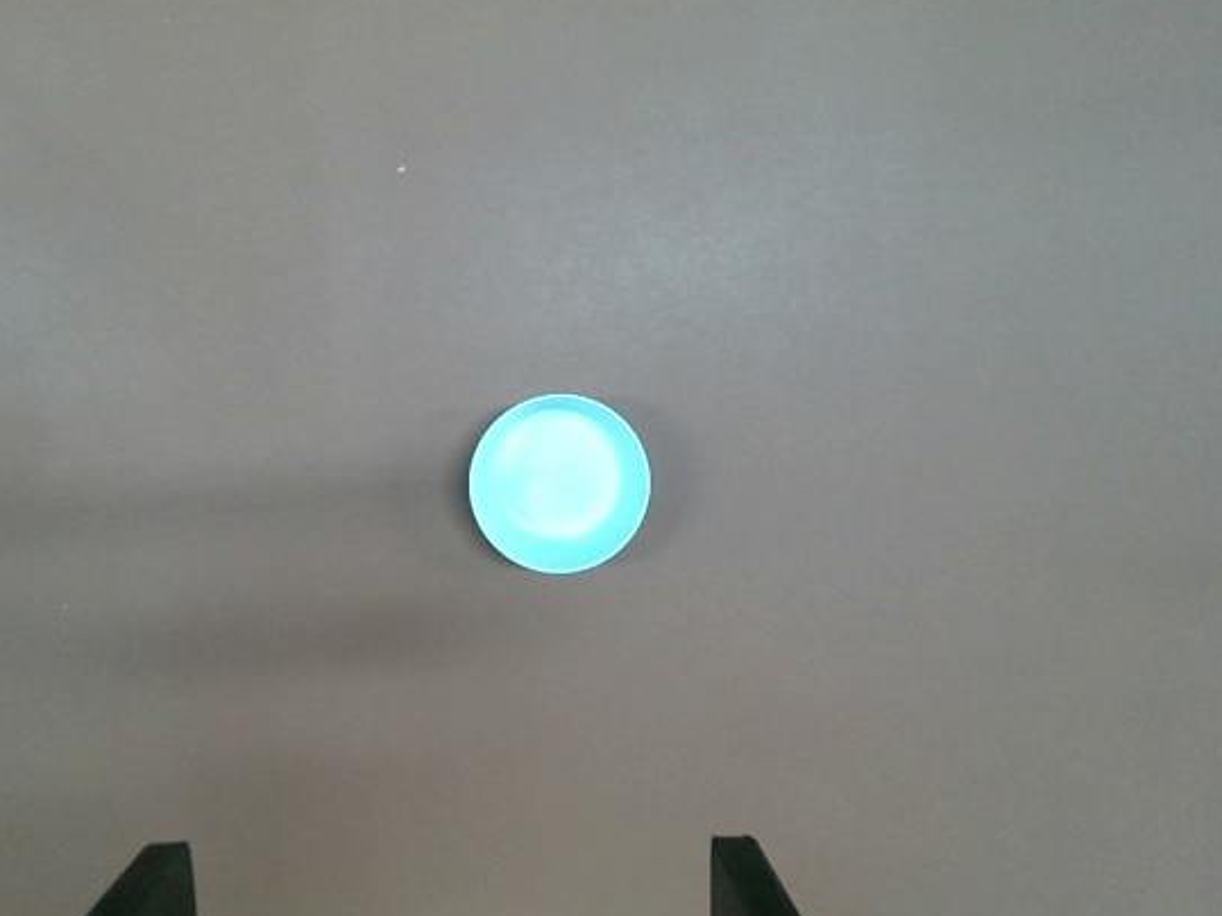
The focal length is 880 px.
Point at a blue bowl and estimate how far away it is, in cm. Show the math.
Location: (558, 468)
Edges: (470, 484), (649, 484)
Span in pixels = 649 - 470 = 179 px
Real span ≈ 12.1 cm
Distance = focal length × real span / span in pixels = 880 × 12.1 / 179 = 59.5 cm
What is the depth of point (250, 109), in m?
0.576
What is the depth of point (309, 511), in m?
0.632
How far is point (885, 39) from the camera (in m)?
0.563
